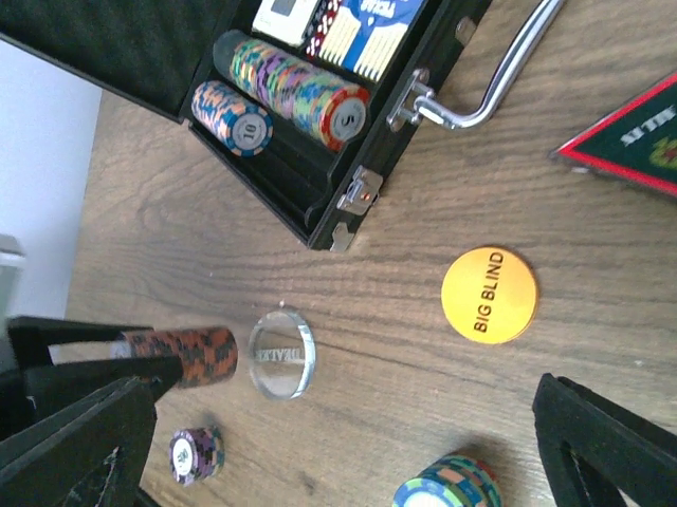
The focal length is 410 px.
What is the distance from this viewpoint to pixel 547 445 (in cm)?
8.7

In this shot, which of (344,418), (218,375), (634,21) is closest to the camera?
(634,21)

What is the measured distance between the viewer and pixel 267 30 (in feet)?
1.04

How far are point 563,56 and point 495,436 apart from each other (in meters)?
0.19

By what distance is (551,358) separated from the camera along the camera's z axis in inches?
7.25

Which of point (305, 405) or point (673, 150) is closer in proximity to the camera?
point (673, 150)

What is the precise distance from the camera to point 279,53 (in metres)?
0.29

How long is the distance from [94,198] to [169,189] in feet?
0.76

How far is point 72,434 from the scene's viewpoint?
71mm

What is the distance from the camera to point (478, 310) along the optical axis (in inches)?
8.06

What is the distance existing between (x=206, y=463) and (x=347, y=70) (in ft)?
0.99

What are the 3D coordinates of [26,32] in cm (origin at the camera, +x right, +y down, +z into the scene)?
(-23.3, -16.7, 30.9)

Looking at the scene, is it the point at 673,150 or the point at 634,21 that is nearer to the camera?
the point at 673,150

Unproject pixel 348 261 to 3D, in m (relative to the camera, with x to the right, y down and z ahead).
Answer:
(0.008, 0.005, 0.269)

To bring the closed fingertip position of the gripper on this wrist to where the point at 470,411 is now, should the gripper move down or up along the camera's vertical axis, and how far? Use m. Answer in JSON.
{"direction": "down", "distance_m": 0.045}

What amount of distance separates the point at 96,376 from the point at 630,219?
25.7 cm

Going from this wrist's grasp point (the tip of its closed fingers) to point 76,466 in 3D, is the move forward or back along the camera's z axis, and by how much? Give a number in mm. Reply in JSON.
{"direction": "back", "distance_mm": 23}

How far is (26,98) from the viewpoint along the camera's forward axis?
62.1cm

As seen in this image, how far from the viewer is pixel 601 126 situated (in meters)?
0.17

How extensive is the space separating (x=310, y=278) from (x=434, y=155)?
0.12 m

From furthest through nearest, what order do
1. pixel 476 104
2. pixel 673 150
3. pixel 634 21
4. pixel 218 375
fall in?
pixel 218 375 > pixel 476 104 > pixel 634 21 > pixel 673 150

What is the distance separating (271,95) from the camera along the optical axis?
0.912 feet

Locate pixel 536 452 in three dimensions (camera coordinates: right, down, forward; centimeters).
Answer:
(9.0, 9.0, 18.3)

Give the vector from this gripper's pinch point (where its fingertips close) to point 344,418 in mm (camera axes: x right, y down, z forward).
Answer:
(3, 68, 159)

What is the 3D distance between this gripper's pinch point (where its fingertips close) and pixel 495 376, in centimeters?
13.1

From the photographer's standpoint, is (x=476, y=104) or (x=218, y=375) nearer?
(x=476, y=104)

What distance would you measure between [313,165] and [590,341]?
0.654 ft
